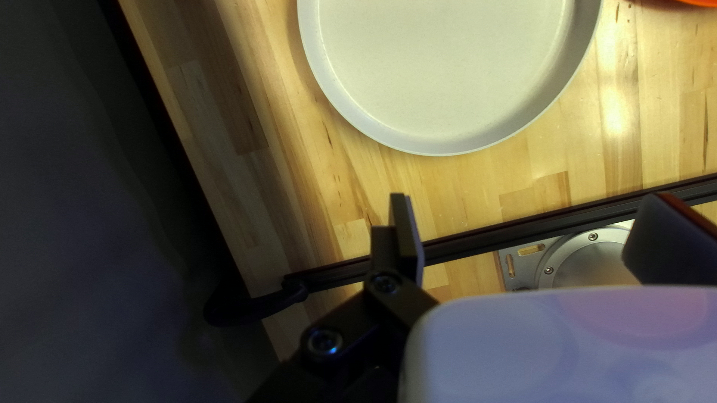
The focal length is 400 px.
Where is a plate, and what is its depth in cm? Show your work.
Pixel: (441, 72)
Endpoints: (315, 77), (571, 77)
Size in pixels = 571 - 315 = 256 px
Actual size ~ 22.4 cm
Depth = focal length * actual size / size in pixels = 400 * 22.4 / 256 = 35.0 cm
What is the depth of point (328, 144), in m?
0.392
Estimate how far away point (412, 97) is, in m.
0.369
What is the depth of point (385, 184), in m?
0.406
